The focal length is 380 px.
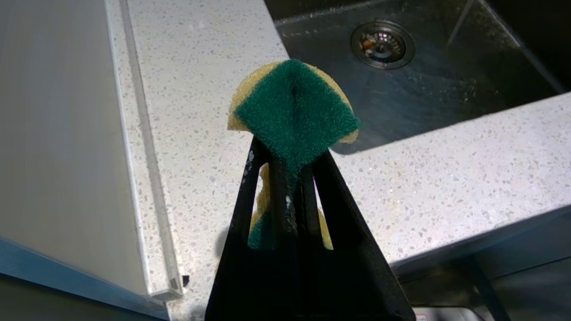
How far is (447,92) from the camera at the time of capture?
0.675 meters

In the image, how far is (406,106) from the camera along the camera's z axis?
654 mm

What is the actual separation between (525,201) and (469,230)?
0.195 ft

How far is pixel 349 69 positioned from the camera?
68.4 centimetres

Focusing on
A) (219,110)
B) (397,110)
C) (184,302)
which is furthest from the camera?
(397,110)

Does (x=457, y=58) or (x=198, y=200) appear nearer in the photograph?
(x=198, y=200)

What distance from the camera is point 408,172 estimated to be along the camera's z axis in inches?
13.45

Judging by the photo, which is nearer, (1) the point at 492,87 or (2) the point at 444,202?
(2) the point at 444,202

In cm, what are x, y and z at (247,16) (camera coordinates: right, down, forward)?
(-4.4, -16.6, 42.3)

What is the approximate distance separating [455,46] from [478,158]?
452 mm

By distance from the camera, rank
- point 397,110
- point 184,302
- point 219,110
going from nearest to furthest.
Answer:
point 184,302 → point 219,110 → point 397,110

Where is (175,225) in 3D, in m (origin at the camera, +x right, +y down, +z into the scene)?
(-0.091, 0.054, 0.303)

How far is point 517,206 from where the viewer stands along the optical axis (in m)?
0.335

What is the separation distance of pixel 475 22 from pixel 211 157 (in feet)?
2.181

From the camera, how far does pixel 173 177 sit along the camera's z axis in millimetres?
322

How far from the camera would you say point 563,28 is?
2.183ft

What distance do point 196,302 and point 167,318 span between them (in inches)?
1.11

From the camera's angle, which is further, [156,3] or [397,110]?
[397,110]

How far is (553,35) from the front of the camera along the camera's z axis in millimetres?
683

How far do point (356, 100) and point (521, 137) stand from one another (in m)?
0.314

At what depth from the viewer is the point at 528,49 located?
72.4cm

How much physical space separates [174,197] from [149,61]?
162 mm

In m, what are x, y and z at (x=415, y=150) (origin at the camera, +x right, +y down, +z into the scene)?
(0.118, -0.009, 0.352)
